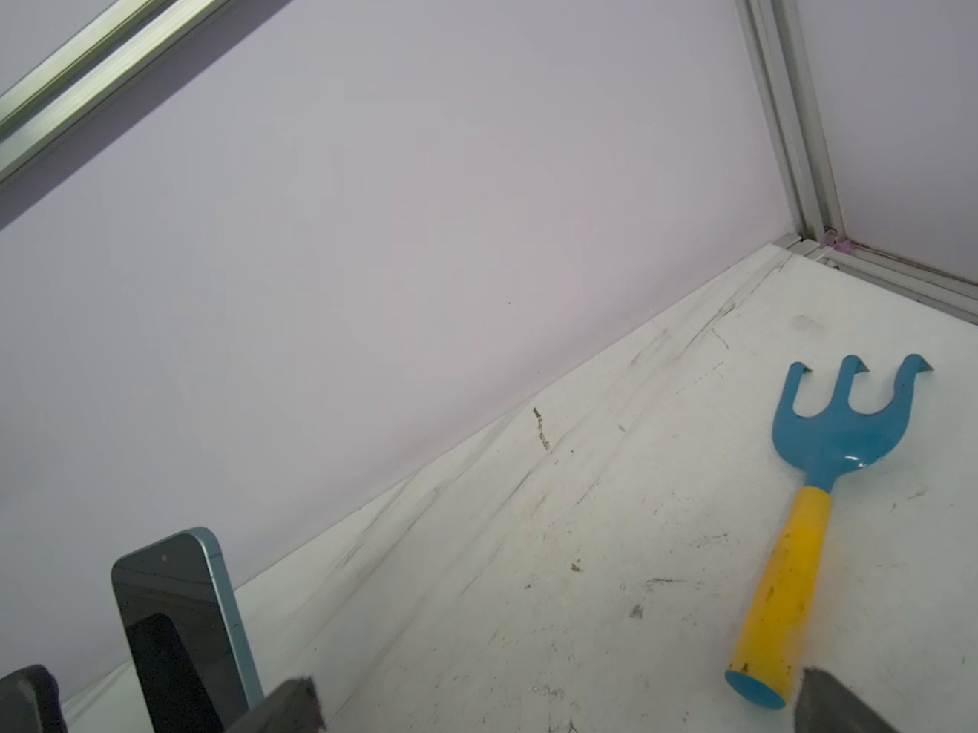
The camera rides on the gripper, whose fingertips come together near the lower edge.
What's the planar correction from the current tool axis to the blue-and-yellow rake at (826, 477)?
14.4 cm to the right; 5.5 cm down
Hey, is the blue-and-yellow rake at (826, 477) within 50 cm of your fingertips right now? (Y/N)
Y
